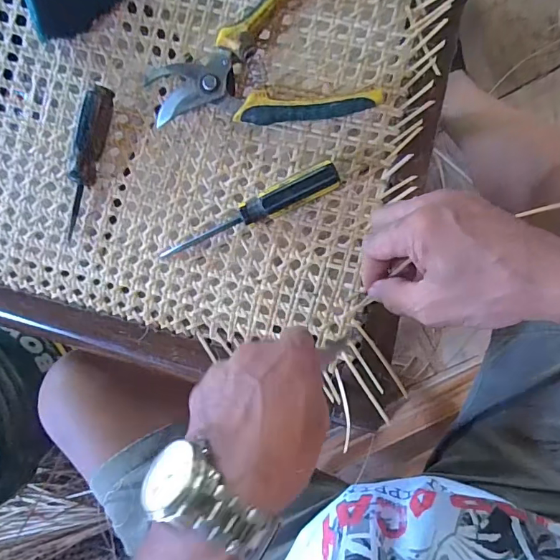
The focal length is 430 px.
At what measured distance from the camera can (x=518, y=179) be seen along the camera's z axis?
1.606ft

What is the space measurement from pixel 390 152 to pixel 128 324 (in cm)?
27.1

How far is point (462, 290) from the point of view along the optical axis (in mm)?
248

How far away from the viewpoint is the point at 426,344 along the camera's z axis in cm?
76.7

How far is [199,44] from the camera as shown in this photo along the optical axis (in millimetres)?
392

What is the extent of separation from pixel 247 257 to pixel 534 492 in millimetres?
329

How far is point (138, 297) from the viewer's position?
397mm

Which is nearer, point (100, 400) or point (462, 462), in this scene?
point (462, 462)

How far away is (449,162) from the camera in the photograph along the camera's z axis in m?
0.76

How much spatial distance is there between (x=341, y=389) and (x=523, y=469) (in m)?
0.19

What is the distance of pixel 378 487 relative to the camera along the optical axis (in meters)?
0.38

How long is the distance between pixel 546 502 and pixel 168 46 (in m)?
0.52

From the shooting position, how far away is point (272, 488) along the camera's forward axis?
0.22m

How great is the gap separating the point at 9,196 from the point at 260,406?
12.80 inches

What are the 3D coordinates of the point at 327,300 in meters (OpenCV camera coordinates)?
(0.041, 0.018, 0.369)

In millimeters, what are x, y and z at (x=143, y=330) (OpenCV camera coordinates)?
(-119, 46, 396)

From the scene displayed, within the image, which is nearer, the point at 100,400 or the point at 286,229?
the point at 286,229

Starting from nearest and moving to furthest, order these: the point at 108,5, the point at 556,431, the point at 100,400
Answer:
the point at 556,431 < the point at 108,5 < the point at 100,400

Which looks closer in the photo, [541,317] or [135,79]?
[541,317]

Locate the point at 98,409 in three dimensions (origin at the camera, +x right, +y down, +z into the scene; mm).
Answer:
(-195, 142, 483)

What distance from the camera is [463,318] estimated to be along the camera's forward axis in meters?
0.25

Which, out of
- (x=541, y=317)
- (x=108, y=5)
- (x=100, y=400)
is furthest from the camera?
(x=100, y=400)

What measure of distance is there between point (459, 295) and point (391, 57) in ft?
0.74
